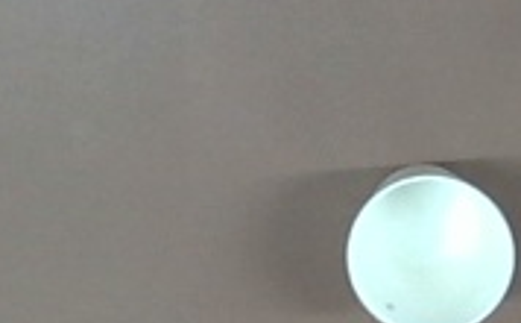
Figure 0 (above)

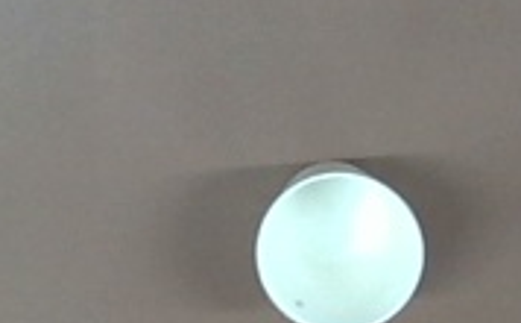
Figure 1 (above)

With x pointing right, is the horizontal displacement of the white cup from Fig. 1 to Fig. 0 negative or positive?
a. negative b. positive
b. positive
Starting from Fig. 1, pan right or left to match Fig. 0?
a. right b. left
b. left
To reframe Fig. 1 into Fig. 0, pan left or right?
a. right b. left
b. left
